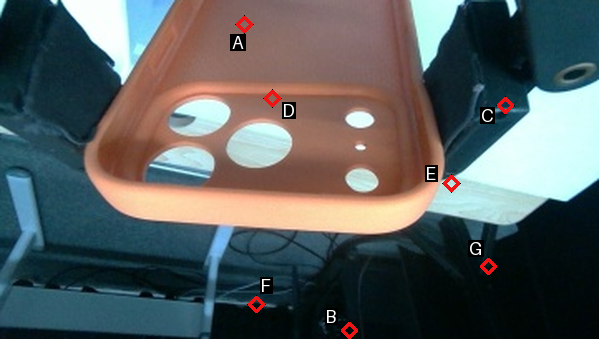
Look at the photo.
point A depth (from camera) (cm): 11.1
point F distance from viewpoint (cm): 212.6
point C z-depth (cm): 6.1
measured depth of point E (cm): 49.5
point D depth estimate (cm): 9.2
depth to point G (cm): 140.4
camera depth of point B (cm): 142.1
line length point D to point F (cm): 220.8
